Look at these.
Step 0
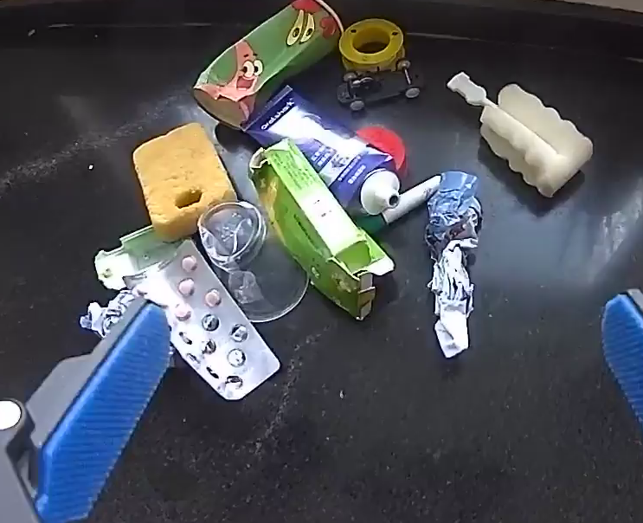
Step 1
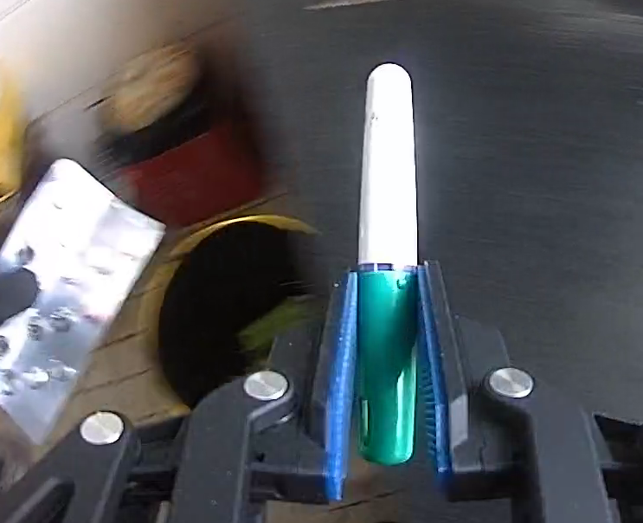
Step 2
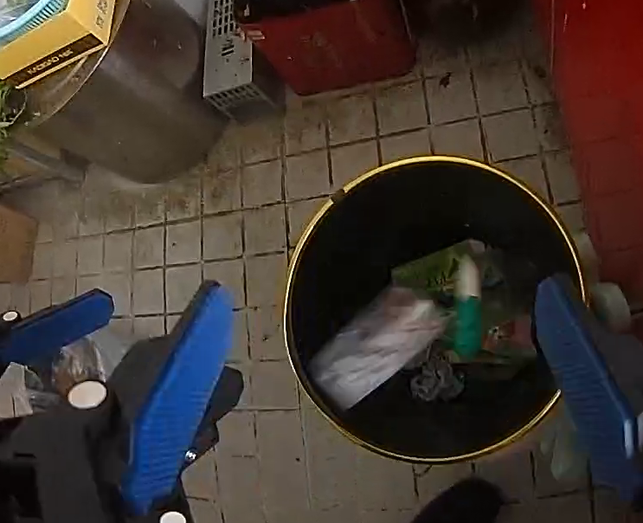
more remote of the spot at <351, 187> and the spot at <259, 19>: The spot at <259, 19>.
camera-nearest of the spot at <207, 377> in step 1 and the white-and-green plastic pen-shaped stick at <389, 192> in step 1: The white-and-green plastic pen-shaped stick at <389, 192> in step 1.
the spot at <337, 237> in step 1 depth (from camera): 268 mm.
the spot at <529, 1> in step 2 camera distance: 814 mm.
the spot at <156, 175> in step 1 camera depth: 1088 mm.
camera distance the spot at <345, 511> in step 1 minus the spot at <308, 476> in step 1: 864 mm.
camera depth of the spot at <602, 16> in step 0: 370 mm.
